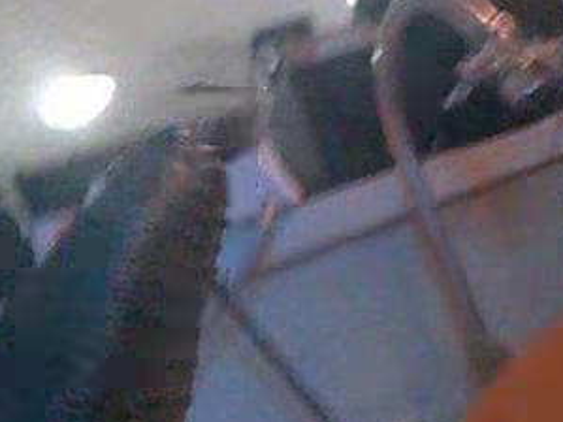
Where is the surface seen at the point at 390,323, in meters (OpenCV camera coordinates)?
(0.087, 0.088, 0.611)

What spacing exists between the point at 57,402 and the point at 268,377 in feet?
1.753

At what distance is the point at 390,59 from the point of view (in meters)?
0.566

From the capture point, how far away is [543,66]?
16.85 inches

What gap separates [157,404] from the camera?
7.5cm

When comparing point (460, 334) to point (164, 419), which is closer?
point (164, 419)

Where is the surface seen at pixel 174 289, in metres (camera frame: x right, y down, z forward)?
(-0.011, 0.008, 0.083)

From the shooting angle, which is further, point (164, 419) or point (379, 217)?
point (379, 217)

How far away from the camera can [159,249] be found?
8.1cm

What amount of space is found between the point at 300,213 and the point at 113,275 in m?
0.531

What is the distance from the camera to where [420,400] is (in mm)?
605

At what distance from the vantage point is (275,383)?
0.588 m

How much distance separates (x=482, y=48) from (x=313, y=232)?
22.4 centimetres

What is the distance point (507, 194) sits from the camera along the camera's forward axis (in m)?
0.652

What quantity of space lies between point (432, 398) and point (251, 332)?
0.496ft

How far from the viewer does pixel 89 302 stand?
0.071m
